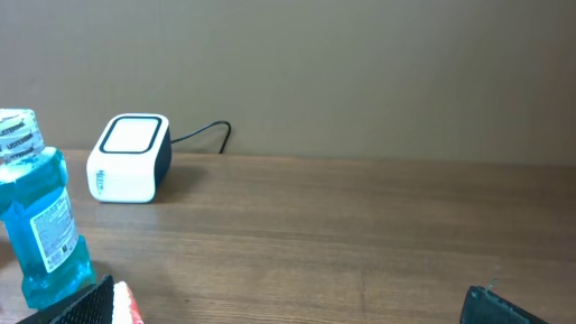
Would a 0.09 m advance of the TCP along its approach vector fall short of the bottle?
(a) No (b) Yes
(b)
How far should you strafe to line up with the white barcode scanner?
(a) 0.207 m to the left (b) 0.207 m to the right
(a)
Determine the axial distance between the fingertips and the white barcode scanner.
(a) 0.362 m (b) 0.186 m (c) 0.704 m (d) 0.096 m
(a)
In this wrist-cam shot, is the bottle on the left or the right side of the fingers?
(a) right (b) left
(b)
